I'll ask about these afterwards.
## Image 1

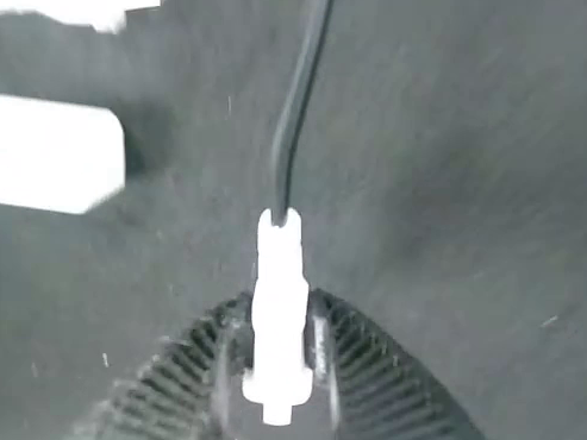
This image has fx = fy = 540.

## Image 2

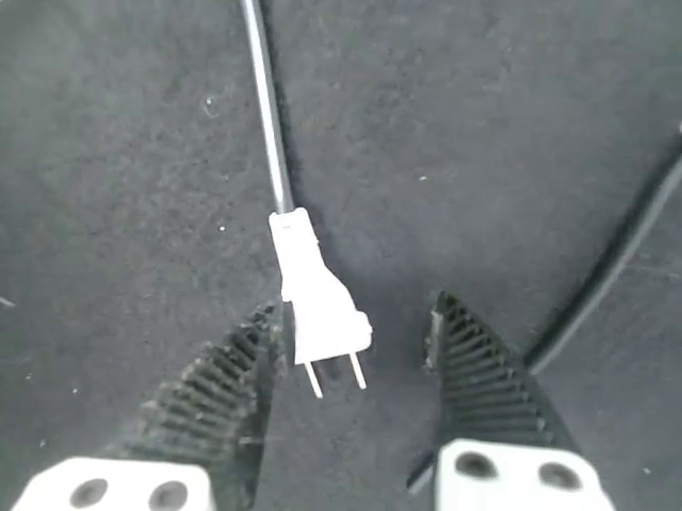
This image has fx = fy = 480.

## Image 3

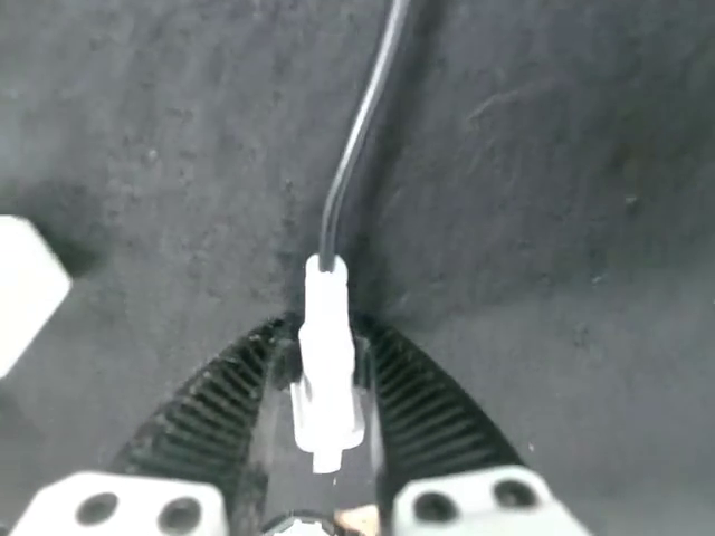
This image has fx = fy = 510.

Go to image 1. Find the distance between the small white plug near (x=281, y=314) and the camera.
about 11.5cm
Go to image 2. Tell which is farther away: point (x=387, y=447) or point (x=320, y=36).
point (x=387, y=447)
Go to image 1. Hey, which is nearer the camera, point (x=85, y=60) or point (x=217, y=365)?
point (x=217, y=365)
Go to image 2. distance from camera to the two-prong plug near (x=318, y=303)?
about 11.9cm
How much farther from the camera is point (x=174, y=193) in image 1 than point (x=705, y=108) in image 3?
8.3cm
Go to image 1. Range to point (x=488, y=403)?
about 18.9cm
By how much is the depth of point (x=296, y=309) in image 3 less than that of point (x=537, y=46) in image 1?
3.1cm
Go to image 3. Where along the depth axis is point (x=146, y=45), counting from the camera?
about 8.2cm
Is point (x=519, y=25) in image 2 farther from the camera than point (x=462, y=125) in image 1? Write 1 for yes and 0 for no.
0
